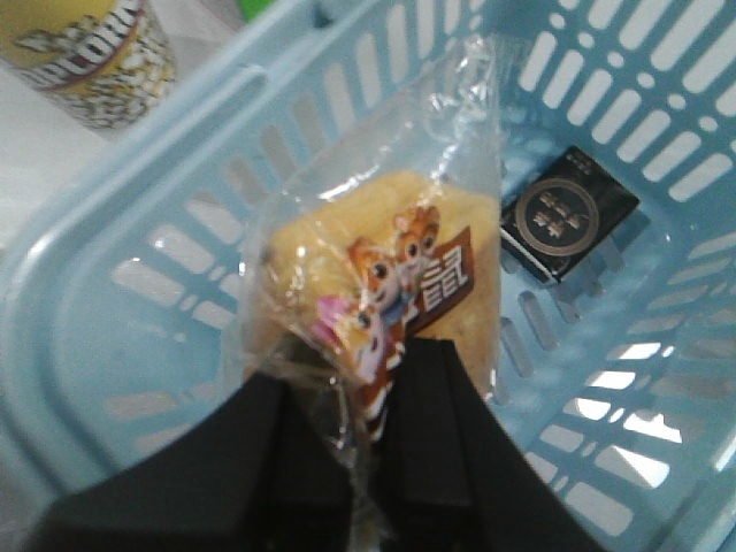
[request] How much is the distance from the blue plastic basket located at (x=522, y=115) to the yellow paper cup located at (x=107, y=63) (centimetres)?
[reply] 26.4 cm.
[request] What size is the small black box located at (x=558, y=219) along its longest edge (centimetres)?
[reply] 7.6 cm.
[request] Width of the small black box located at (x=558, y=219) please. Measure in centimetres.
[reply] 5.2 cm.
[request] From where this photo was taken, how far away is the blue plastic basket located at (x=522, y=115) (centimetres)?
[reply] 38.0 cm.
